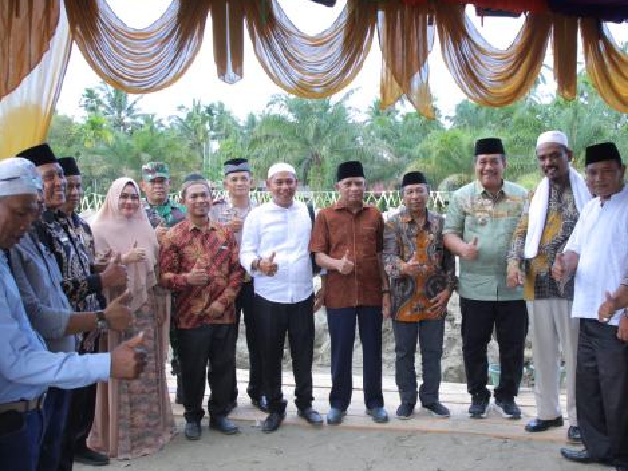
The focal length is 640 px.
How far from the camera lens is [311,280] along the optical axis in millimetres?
4784

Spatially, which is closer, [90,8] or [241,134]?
[90,8]

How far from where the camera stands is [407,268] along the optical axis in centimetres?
456

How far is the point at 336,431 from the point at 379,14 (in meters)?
2.94

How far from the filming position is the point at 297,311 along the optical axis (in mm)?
4675

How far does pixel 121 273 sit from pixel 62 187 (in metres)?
0.54

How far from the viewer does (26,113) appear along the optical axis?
405 cm

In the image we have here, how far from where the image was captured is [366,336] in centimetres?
476

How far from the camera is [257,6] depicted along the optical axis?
4.22m

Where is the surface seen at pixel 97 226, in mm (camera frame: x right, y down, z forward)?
(-1403, -48, 4271)

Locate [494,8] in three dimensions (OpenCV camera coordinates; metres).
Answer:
(1.24, -1.54, 4.36)

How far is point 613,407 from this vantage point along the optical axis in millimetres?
3539

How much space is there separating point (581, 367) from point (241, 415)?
2553 mm

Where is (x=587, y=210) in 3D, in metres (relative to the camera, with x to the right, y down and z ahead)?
(1.71, -0.15, 3.87)

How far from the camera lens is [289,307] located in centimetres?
468

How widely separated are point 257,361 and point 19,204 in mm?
2965

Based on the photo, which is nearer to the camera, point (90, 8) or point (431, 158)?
point (90, 8)

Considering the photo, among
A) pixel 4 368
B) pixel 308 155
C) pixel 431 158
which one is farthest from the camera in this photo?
pixel 308 155

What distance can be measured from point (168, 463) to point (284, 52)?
2.79 m

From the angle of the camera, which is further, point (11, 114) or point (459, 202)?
point (459, 202)

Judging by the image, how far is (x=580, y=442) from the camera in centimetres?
410

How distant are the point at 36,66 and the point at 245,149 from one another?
2736 centimetres

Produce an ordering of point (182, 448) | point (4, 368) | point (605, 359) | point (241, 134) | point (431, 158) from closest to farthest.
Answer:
1. point (4, 368)
2. point (605, 359)
3. point (182, 448)
4. point (431, 158)
5. point (241, 134)
